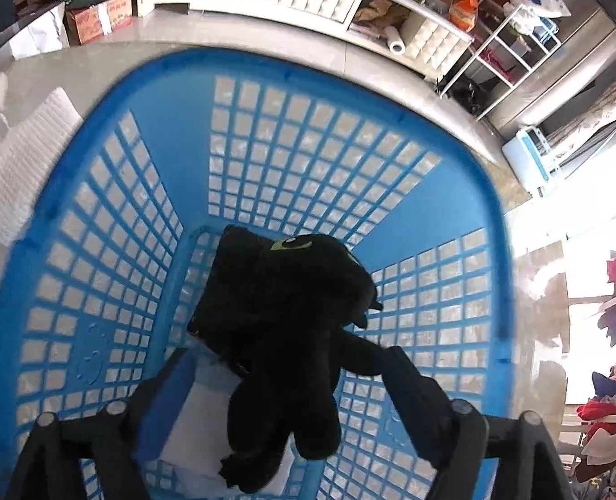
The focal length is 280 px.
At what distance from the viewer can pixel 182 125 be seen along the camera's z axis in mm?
125

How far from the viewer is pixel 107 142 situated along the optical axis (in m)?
0.087

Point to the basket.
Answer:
[75,258]

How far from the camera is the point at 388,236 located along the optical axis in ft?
0.575

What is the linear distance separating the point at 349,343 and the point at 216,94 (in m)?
0.131

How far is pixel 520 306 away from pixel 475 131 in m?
1.378

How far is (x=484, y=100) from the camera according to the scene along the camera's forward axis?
123.2 cm

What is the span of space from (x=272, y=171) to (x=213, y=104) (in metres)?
0.056

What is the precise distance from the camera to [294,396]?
91mm

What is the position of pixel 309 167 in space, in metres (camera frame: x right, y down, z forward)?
(0.001, -0.048, 0.156)

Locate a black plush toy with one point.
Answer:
[287,330]

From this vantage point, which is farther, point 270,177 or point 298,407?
point 270,177

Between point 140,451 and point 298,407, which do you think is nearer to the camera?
point 140,451

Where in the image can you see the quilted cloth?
(21, 176)

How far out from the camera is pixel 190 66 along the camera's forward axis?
97 millimetres

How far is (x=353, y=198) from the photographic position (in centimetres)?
17.2

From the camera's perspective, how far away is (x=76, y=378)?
85mm

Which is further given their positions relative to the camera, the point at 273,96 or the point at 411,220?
the point at 411,220

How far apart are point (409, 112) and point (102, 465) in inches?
6.50

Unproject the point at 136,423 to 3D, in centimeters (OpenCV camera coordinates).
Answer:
(-4.6, 4.6, 5.3)
